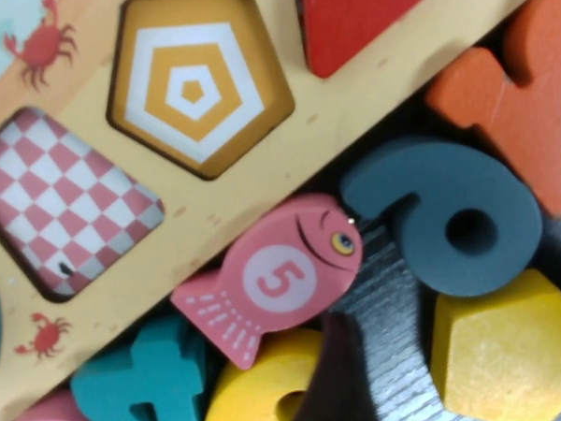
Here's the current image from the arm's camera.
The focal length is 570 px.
depth of the yellow curved number at (258, 392): 0.122 meters
the yellow curved number at (258, 392) → the spot at (227, 383) length: 0.007 meters
depth of the spot at (8, 57): 0.107 meters
3D distance between the spot at (64, 224) and the spot at (181, 130): 0.033 meters
the spot at (385, 296) depth from viewpoint: 0.124 meters
the spot at (227, 383) camera depth: 0.124 meters
